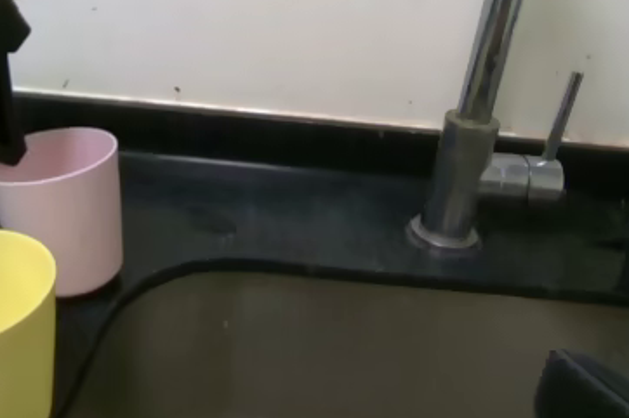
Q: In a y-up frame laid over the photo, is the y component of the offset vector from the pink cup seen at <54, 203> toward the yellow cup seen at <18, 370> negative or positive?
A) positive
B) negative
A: B
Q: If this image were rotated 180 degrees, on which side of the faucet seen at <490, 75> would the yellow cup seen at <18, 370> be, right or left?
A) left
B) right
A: B
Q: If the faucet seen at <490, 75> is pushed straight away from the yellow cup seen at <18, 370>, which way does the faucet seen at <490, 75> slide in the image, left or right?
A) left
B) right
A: B
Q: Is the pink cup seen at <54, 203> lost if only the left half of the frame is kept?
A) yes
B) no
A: B
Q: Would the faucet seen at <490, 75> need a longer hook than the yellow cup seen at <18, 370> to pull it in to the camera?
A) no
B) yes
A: B
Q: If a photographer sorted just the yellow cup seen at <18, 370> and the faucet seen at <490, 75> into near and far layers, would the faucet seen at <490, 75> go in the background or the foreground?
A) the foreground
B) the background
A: B
